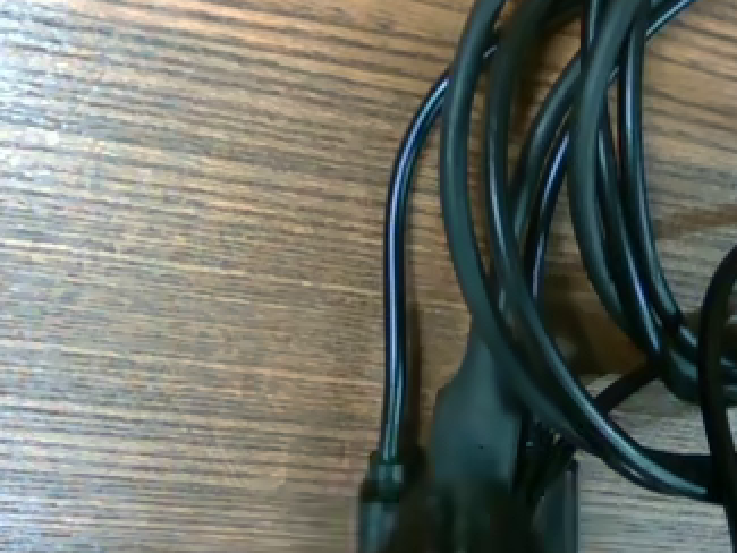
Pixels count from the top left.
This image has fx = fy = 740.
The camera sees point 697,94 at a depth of 11.8 cm.
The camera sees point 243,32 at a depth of 11.3 cm.
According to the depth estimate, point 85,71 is 11.2 cm from the camera.
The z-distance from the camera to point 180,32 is 11.2 cm.
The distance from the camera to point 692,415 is 12.6 cm.
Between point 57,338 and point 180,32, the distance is 4.9 cm.
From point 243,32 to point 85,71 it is 2.3 cm.
